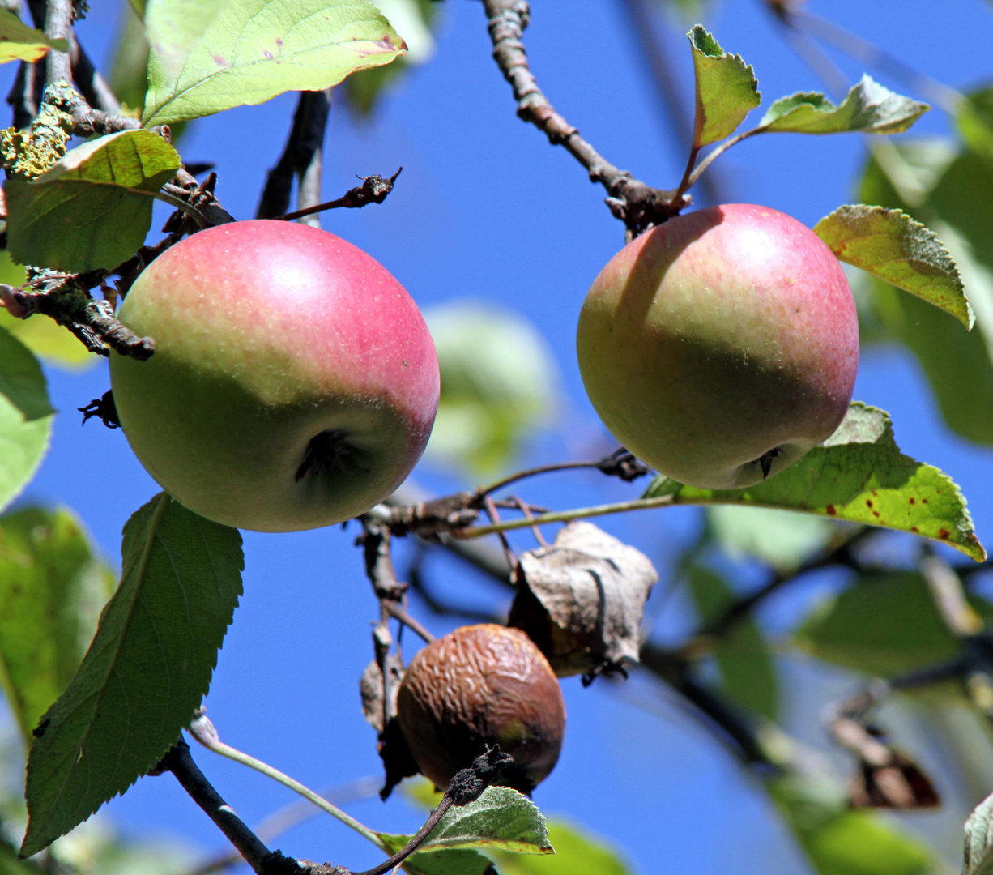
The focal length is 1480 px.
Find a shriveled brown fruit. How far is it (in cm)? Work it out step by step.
Location: (483, 704)
Endpoints: (401, 685), (564, 728)
Apparent size = sqrt((564 - 401)^2 + (728 - 685)^2) = 169 px
Real size: about 3.8 cm
Depth = focal length * real size / apparent size = 1480 * 3.8 / 169 = 33.3 cm
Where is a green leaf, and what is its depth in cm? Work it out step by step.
Location: (137, 668)
Endpoints: (33, 853), (211, 522)
Apparent size = sqrt((211 - 33)^2 + (853 - 522)^2) = 376 px
Real size: about 8.1 cm
Depth = focal length * real size / apparent size = 1480 * 8.1 / 376 = 31.9 cm
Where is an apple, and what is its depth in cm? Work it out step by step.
Location: (274, 377)
Endpoints: (128, 297), (420, 455)
Apparent size = sqrt((420 - 128)^2 + (455 - 297)^2) = 332 px
Real size: about 6.3 cm
Depth = focal length * real size / apparent size = 1480 * 6.3 / 332 = 28.1 cm
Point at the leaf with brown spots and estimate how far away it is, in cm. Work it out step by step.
Location: (855, 486)
Endpoints: (658, 477), (962, 497)
Apparent size = sqrt((962 - 658)^2 + (497 - 477)^2) = 305 px
Real size: about 7.1 cm
Depth = focal length * real size / apparent size = 1480 * 7.1 / 305 = 34.5 cm
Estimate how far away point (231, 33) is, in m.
0.300
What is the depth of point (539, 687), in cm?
33.4
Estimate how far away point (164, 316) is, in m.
0.277
